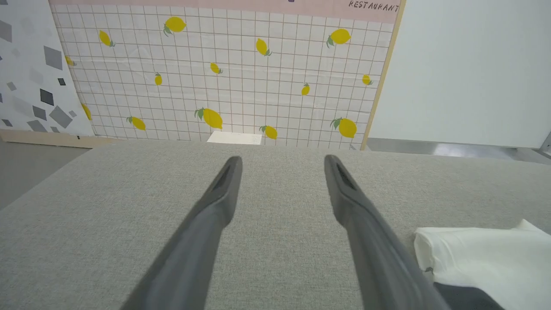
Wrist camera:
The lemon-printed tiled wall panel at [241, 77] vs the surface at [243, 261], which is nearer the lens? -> The surface at [243, 261].
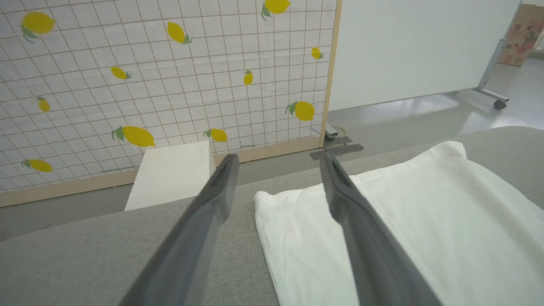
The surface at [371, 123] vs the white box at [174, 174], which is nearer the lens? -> The white box at [174, 174].
